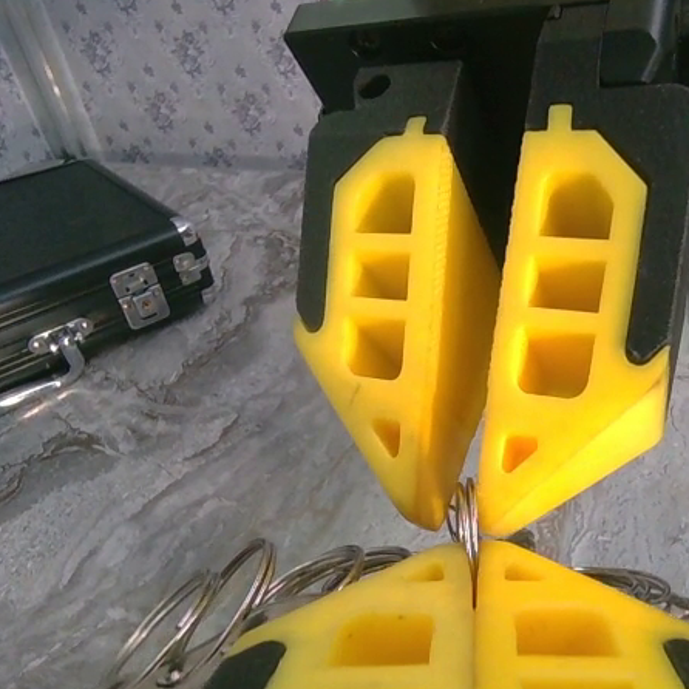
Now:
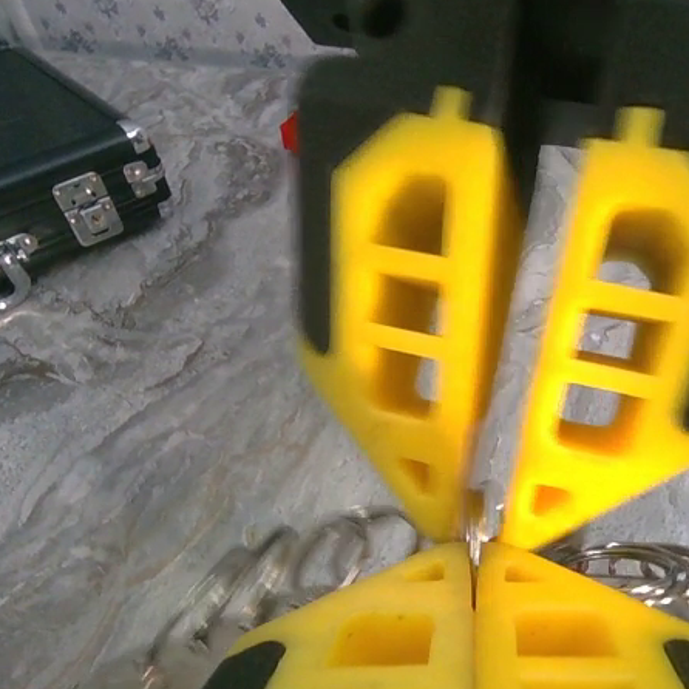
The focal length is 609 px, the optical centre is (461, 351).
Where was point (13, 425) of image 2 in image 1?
[60, 493]
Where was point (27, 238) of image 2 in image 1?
[84, 322]
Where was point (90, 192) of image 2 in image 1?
[142, 280]
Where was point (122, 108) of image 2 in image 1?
[174, 208]
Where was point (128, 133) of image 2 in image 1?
[179, 228]
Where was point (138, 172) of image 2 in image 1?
[185, 262]
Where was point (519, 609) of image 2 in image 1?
on the gripper
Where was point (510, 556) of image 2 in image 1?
moved
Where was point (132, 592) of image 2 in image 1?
[162, 652]
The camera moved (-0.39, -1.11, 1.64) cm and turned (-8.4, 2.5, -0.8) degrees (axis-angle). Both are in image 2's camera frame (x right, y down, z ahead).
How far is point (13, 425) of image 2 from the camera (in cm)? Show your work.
In image 1: (60, 493)
Lens distortion: too large to triangulate
Depth ~ 29.3 cm
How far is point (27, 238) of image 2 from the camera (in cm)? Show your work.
In image 1: (84, 322)
Lens distortion: too large to triangulate
Depth ~ 33.6 cm
